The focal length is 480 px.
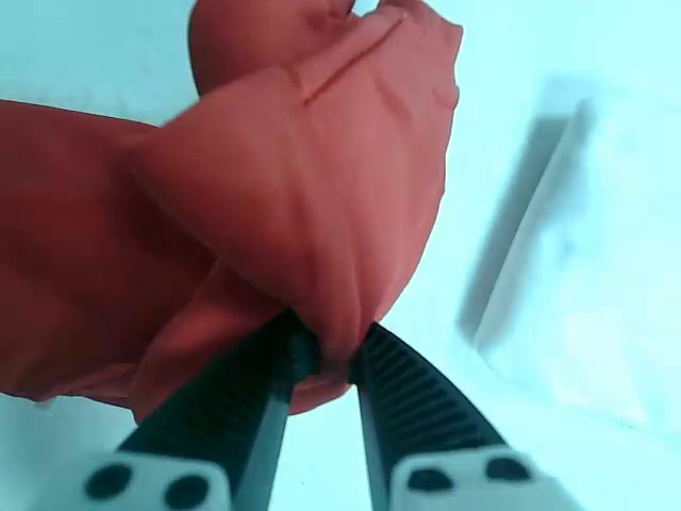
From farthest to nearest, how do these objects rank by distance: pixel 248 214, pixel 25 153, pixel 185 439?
1. pixel 25 153
2. pixel 248 214
3. pixel 185 439

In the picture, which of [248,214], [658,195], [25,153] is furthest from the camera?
[658,195]

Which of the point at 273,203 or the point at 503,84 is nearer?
the point at 273,203

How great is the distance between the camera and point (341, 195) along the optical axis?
0.406 feet

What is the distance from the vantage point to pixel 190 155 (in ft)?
0.37

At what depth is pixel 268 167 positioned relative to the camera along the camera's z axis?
11.6cm

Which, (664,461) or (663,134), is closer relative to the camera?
(663,134)

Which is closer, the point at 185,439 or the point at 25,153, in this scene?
the point at 185,439

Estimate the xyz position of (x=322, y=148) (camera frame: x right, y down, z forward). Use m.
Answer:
(-0.007, -0.027, 0.123)

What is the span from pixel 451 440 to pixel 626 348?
20.0cm

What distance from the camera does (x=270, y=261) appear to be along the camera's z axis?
120mm

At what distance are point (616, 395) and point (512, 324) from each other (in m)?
0.07

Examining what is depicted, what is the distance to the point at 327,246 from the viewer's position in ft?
0.40

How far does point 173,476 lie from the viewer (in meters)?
0.07

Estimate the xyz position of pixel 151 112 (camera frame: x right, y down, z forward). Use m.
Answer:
(-0.091, -0.065, 0.219)

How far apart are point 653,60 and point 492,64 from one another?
0.239 feet

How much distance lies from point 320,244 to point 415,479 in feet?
0.20

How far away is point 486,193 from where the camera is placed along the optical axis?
0.23m

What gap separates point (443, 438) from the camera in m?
0.09

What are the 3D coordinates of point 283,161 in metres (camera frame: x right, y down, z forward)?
(-0.017, -0.023, 0.118)

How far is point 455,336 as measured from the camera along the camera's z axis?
242 millimetres

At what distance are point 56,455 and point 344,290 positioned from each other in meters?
0.22
